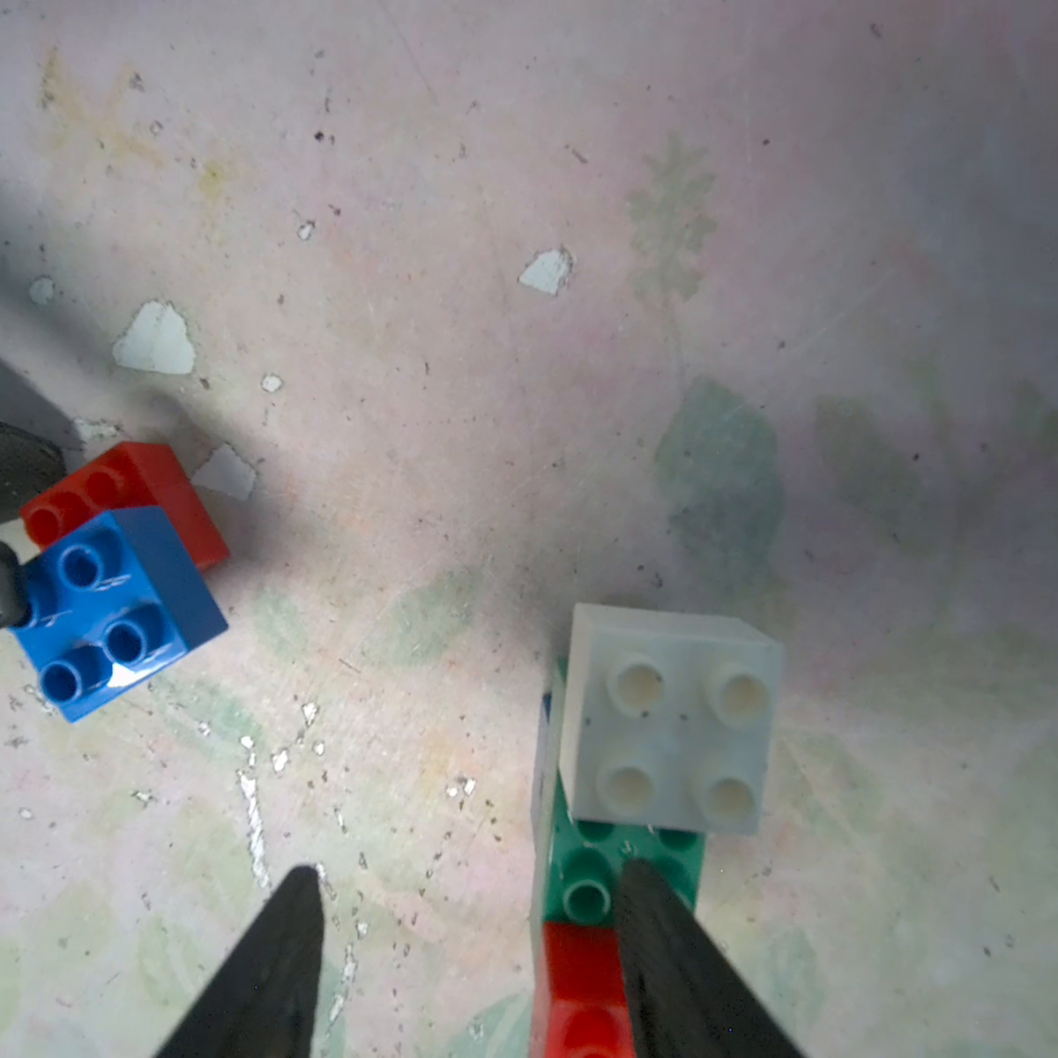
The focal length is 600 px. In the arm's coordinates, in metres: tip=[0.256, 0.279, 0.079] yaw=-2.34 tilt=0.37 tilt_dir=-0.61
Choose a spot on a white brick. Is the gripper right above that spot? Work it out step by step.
White brick: pixel (673, 724)
Going straight down, the gripper lands at: (474, 719)
Offset right in the picture: about 0.034 m
Offset up in the picture: about 0.023 m
Picture right, in the arm's axes = (cos(yaw), sin(yaw)) = (cos(-2.34), sin(-2.34)) = (-0.696, -0.718)
Picture up, in the arm's axes = (-sin(yaw), cos(yaw)) = (0.718, -0.696)
Move = offset right * picture right + offset up * picture up = 0.034 * (-0.696, -0.718) + 0.023 * (0.718, -0.696) = (-0.007, -0.040) m
Target = tip + move = (0.256, 0.279) + (-0.007, -0.040) = (0.249, 0.239) m
Distance to move = sqrt((-0.007)^2 + (-0.040)^2) = 0.041 m
Lined up (within 0.02 m)? 0.041 >= 0.02, so no
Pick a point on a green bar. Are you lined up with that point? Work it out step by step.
Green bar: pixel (585, 866)
Going straight down, the gripper lands at: (474, 719)
Offset right in the picture: about 0.025 m
Offset up in the picture: about -0.012 m
Picture right, in the arm's axes = (cos(yaw), sin(yaw)) = (cos(-2.34), sin(-2.34)) = (-0.696, -0.718)
Picture up, in the arm's axes = (-sin(yaw), cos(yaw)) = (0.718, -0.696)
Move = offset right * picture right + offset up * picture up = 0.025 * (-0.696, -0.718) + (-0.012) * (0.718, -0.696) = (-0.026, -0.010) m
Target = tip + move = (0.256, 0.279) + (-0.026, -0.010) = (0.230, 0.269) m
Distance to move = sqrt((-0.026)^2 + (-0.010)^2) = 0.028 m
Lined up (within 0.02 m)? 0.028 >= 0.02, so no
